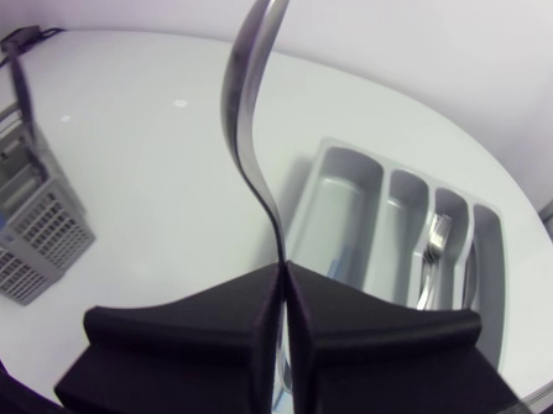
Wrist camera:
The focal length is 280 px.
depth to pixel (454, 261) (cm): 29
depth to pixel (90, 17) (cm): 60
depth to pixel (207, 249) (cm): 30
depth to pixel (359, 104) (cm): 49
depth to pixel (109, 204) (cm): 32
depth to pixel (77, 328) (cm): 23
